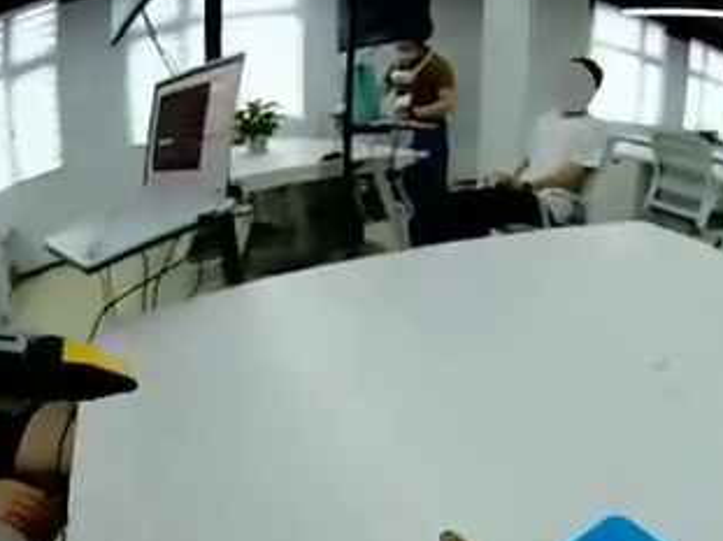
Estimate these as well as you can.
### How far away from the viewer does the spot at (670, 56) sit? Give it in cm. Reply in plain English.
In this image, the depth of the spot at (670, 56) is roughly 463.7 cm.

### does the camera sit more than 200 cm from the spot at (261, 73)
Yes

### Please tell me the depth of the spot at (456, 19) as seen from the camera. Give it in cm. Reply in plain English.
The range from the camera to the spot at (456, 19) is 414.9 cm.

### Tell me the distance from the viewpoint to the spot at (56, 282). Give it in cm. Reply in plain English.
From the lens, the spot at (56, 282) is about 341.4 cm away.

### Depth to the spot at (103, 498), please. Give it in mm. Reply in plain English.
The spot at (103, 498) sits 337 mm from the camera.

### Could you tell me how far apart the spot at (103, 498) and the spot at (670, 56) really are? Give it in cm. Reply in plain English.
Straight-line distance, the spot at (103, 498) to the spot at (670, 56): 636.2 cm.

